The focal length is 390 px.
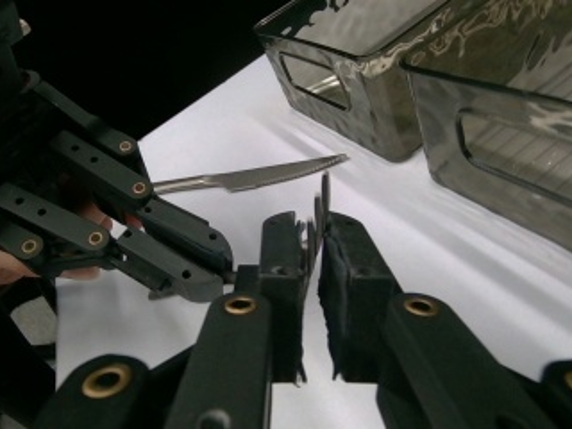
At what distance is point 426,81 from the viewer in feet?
0.567

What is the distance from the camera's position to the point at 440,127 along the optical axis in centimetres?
18.8

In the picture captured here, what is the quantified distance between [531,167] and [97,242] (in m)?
0.211

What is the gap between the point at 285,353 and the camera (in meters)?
0.073

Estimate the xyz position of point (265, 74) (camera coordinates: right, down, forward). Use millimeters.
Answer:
(-24, -161, 443)

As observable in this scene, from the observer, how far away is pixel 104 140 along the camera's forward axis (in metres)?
0.165

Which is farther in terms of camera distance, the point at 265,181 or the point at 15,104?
the point at 265,181

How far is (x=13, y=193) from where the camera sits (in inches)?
5.74

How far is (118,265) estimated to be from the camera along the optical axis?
0.460ft

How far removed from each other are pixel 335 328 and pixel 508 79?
228 millimetres

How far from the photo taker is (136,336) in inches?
9.78

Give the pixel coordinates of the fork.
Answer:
(324, 202)

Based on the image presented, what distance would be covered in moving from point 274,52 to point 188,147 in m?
0.147

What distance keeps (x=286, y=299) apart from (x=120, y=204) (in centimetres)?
11.7

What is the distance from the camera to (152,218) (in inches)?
5.88

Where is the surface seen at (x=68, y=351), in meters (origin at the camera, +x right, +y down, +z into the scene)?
(-0.154, 0.097, 0.267)

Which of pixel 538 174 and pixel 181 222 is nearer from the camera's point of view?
pixel 181 222

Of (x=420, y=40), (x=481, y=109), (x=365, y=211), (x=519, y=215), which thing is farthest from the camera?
(x=365, y=211)
